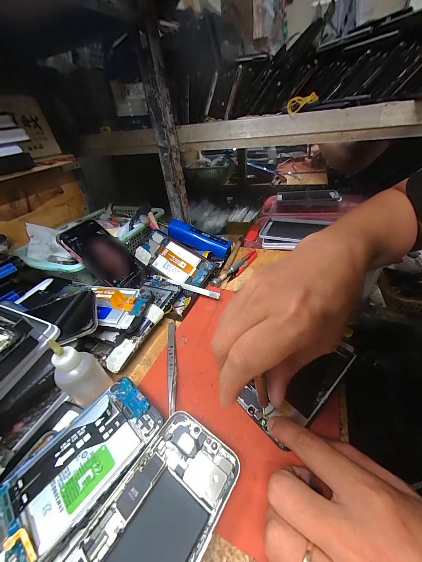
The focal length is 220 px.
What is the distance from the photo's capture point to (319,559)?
11.4 centimetres

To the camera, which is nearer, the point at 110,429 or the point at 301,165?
the point at 110,429

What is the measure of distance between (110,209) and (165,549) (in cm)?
58.0

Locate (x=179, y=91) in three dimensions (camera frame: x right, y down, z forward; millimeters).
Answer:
(-56, -334, 380)

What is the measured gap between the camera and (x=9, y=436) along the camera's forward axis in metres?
0.205

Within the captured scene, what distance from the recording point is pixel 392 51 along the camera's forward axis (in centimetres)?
28.3

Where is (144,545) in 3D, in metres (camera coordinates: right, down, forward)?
(-0.043, 0.172, 0.141)

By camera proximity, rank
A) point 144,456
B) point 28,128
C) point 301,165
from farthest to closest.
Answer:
1. point 301,165
2. point 28,128
3. point 144,456

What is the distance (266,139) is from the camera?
0.339 metres

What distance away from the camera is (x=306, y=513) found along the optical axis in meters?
0.125

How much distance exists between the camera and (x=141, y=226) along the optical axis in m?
0.433

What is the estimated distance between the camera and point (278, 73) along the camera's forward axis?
32.8 centimetres

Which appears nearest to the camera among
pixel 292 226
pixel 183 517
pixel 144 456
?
pixel 183 517

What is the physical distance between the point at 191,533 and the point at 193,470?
0.104ft

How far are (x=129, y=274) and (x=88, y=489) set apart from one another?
0.269 meters

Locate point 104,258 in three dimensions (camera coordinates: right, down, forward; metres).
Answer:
(-0.174, -0.037, 0.354)

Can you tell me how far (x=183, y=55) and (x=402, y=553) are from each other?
1.829ft

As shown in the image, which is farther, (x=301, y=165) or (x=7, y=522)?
(x=301, y=165)

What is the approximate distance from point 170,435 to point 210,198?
2.708 feet

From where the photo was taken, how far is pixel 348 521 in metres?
0.118

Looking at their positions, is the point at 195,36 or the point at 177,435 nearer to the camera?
the point at 177,435

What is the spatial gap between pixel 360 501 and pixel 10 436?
288 millimetres

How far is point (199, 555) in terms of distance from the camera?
0.133 meters
